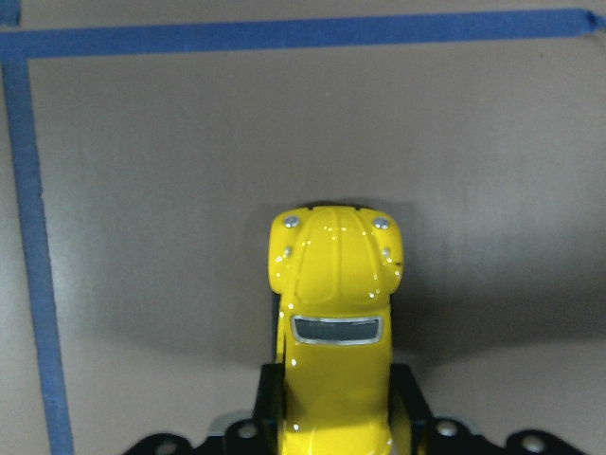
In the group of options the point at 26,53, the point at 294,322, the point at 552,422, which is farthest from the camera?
the point at 552,422

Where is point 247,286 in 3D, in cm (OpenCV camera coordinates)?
(-2.4, 2.4, 17.7)

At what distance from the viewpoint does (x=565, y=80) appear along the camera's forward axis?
0.545 ft

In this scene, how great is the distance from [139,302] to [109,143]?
64 mm

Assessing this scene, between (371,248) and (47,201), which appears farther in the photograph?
(47,201)

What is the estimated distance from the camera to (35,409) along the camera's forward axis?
184mm

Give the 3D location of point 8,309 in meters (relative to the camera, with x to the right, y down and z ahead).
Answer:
(-0.122, 0.034, 0.178)

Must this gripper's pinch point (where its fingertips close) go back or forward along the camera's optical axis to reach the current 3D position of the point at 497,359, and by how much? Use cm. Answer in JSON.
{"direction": "forward", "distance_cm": 2.1}

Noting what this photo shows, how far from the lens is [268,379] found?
0.14m

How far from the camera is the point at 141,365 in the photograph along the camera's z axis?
18.2cm

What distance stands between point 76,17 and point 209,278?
4.34 inches

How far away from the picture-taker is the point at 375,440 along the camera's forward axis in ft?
0.47

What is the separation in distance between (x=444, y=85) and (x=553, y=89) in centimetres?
4.2

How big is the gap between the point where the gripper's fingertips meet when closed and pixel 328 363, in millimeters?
25

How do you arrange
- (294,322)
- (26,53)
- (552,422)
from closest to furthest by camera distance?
(294,322) → (26,53) → (552,422)

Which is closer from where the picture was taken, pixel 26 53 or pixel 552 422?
pixel 26 53

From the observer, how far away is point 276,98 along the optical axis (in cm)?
16.7

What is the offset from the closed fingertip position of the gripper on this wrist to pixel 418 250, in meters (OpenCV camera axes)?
(0.033, -0.049, 0.015)

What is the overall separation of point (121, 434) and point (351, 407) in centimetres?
10.8

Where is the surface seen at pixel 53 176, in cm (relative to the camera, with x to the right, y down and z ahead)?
(-9.9, -2.0, 17.1)

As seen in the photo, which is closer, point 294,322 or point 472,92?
point 294,322

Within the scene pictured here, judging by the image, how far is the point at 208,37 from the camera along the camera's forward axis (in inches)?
6.46

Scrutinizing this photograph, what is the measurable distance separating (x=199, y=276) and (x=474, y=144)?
0.395 ft

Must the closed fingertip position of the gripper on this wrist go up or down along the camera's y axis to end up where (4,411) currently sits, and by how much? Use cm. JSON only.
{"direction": "down", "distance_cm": 2.0}

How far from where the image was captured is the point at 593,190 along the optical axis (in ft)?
0.56

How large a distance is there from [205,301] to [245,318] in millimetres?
18

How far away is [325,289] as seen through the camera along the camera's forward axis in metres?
0.14
